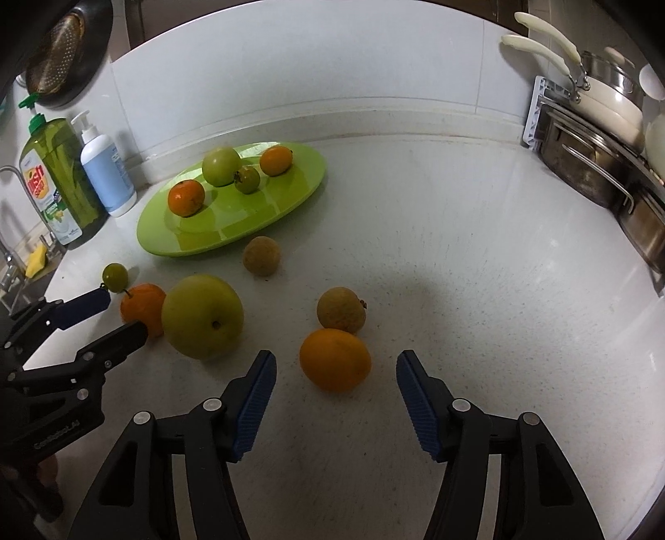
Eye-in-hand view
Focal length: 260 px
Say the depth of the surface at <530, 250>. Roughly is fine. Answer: about 19 cm
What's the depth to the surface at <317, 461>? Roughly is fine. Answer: about 11 cm
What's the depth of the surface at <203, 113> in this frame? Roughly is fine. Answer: about 29 cm
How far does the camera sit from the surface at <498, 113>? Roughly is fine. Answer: about 33 cm
